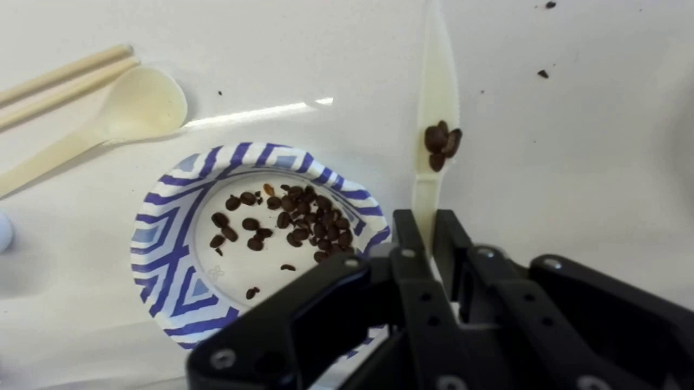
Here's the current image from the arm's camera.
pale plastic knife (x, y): (437,86)
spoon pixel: (146,106)
